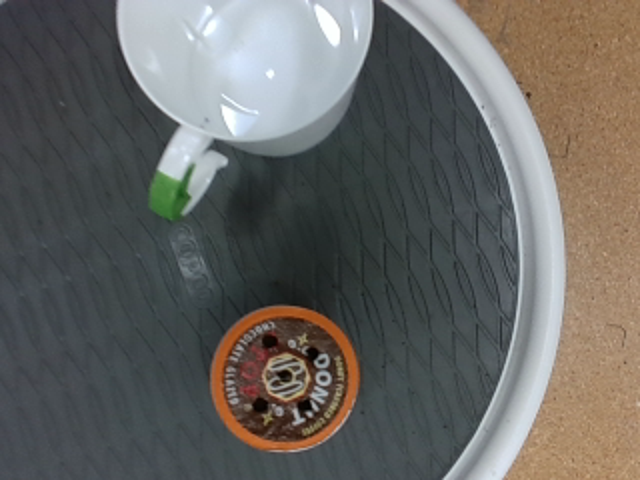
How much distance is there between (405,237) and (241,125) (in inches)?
3.21

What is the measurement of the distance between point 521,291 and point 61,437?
0.196 meters

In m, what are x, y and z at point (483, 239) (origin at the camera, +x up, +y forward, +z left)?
(0.000, 0.254, -0.063)

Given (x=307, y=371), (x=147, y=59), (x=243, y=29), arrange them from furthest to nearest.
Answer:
(x=243, y=29) > (x=307, y=371) > (x=147, y=59)

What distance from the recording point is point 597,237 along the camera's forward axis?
0.429 metres

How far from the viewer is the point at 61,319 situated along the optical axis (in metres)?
0.254

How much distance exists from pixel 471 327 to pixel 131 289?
141 millimetres

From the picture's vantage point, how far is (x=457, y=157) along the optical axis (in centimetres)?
25.5

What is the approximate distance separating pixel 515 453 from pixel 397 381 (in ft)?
0.172

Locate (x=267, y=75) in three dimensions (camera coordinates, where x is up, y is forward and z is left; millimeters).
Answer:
(67, 249, 26)

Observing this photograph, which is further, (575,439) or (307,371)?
(575,439)

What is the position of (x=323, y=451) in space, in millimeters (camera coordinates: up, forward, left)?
(-86, 250, 3)

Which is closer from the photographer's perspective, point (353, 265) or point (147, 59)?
point (147, 59)

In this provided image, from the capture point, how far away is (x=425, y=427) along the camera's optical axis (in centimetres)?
25.1

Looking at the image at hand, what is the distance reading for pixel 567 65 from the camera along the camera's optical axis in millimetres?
432

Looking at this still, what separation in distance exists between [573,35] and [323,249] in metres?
0.289

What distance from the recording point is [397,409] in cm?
25.1

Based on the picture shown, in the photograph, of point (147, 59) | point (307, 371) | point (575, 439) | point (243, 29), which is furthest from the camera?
point (575, 439)

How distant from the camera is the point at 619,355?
42.7cm

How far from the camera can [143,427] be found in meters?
0.252

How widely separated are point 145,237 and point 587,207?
31.1cm

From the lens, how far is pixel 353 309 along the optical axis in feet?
0.835

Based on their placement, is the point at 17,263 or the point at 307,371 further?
the point at 17,263
